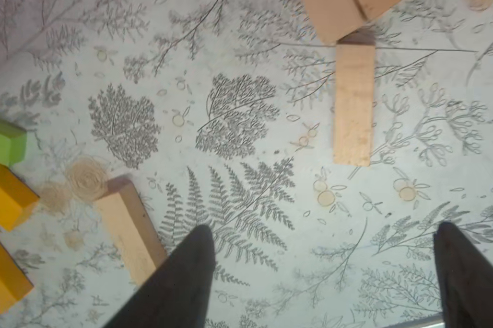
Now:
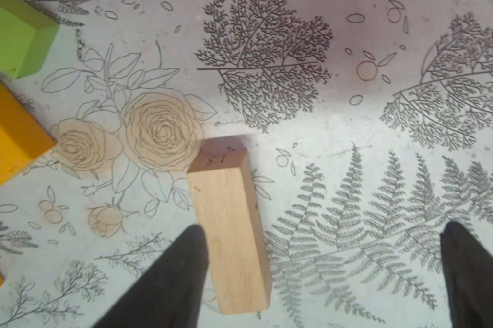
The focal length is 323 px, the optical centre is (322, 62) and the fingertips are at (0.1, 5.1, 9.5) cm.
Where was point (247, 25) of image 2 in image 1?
[110, 110]
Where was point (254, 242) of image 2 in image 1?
[140, 237]
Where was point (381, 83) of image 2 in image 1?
[188, 126]
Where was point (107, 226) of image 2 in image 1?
[75, 243]
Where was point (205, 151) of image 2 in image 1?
[110, 187]
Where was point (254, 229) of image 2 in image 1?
[140, 230]
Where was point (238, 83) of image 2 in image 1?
[115, 143]
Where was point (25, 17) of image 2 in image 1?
[6, 133]
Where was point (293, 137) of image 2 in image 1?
[153, 169]
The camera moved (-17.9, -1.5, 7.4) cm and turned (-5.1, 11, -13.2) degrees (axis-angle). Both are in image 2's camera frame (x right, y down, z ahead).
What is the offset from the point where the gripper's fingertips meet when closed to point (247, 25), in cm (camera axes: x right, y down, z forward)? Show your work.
Match in image 1: (110, 110)
Lens distortion: small
Without the rotation = (110, 110) rotated by (5.1, -11, 13.2) degrees = (5, 21)
Disparity in x = 5 − 247 = -242 px
Pixels from centre = 5 − 322 = -317 px
Depth = (focal length × move right − pixels from centre × move ahead) / disparity = (323 × (-17.9) − (-317) × 7.4) / (-242) = (-5781.7 − (-2345.8)) / (-242) = -3435.9 / (-242) = 14.2 cm
Right of the camera = (x − centre x) × depth / focal length = (247 − 322) × 14.2 / 323 = -3.3 cm
Down from the camera = (y − centre y) × depth / focal length = (25 − 62) × 14.2 / 323 = -1.6 cm
Offset = (right, down, depth) − fingertips = (-3.3, -1.6, 14.2) − (0.1, 5.1, 9.5) = (-3.4, -6.7, 4.7) cm
Would the fingertips close on that exact spot? no
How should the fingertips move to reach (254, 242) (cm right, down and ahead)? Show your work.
Match in image 1: (140, 237)
Lens distortion: small
Without the rotation = (140, 237) rotated by (5.1, -11, 13.2) degrees = (19, 167)
Disparity in x = 19 − 254 = -235 px
Pixels from centre = 19 − 322 = -303 px
Depth = (focal length × move right − pixels from centre × move ahead) / disparity = (323 × (-17.9) − (-303) × 7.4) / (-235) = (-5781.7 − (-2242.2)) / (-235) = -3539.5 / (-235) = 15.1 cm
Right of the camera ≈ -3.2 cm
Down from the camera ≈ 7.9 cm
Offset = (right, down, depth) − fingertips = (-3.2, 7.9, 15.1) − (0.1, 5.1, 9.5) = (-3.3, 2.8, 5.6) cm
Would the fingertips close on that exact spot? no
